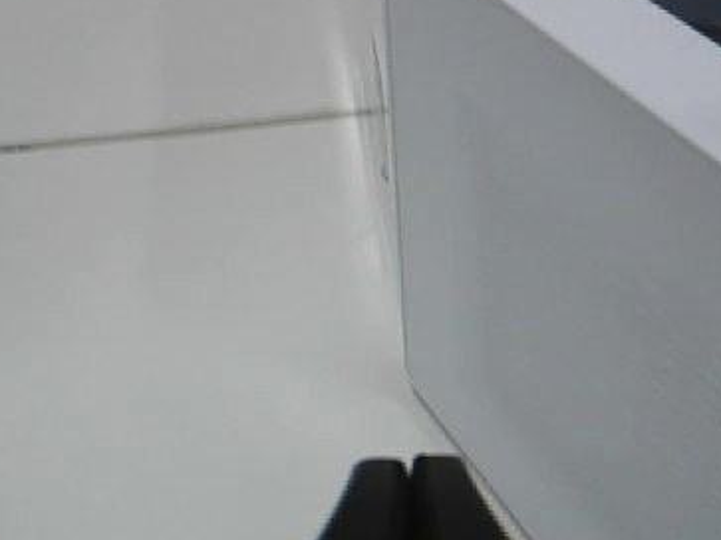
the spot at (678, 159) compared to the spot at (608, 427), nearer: the spot at (678, 159)
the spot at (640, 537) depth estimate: 327 millimetres
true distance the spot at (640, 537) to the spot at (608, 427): 43 millimetres
